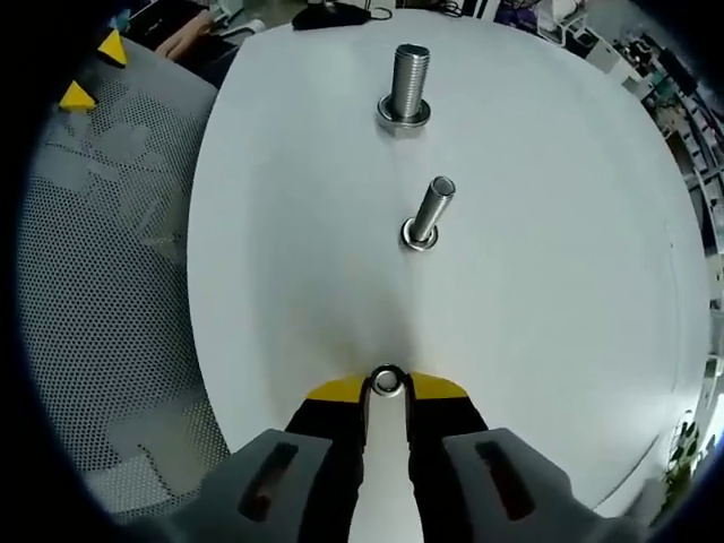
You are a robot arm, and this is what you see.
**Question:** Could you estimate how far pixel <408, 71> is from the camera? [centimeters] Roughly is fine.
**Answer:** About 9 centimetres

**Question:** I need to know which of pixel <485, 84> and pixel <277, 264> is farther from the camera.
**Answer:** Pixel <485, 84>

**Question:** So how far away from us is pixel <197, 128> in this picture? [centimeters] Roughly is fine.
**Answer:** About 17 centimetres

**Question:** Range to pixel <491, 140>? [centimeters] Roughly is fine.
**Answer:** About 15 centimetres

